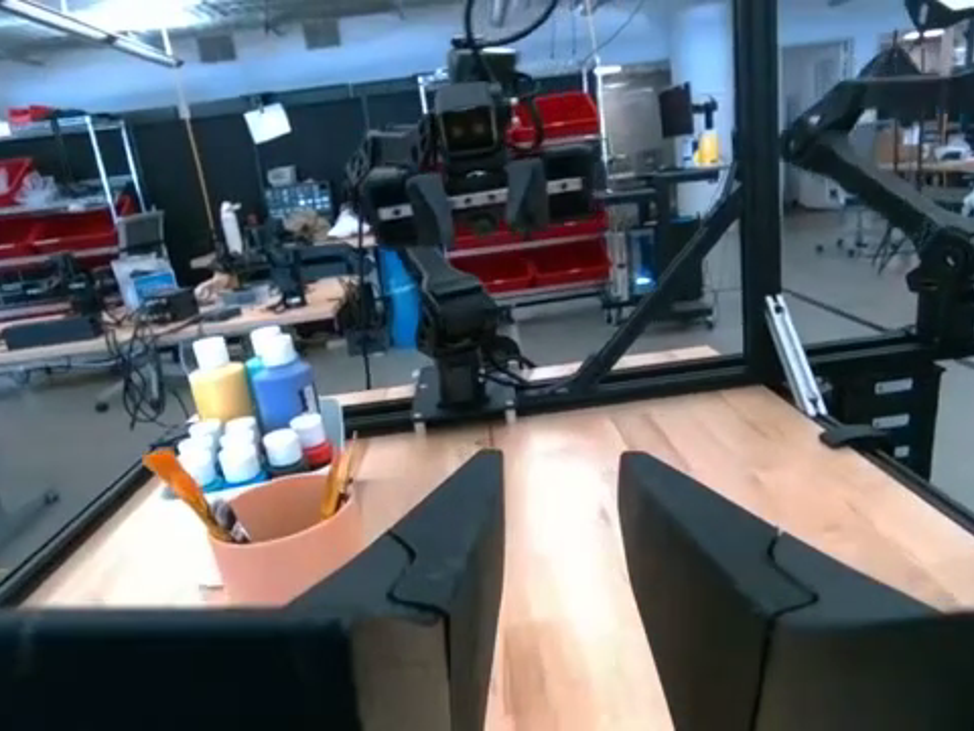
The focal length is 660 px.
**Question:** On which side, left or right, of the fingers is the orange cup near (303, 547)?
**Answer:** left

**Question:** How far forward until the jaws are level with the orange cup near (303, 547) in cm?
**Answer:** 16.8

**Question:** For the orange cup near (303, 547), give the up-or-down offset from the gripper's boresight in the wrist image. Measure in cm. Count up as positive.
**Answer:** -13.0

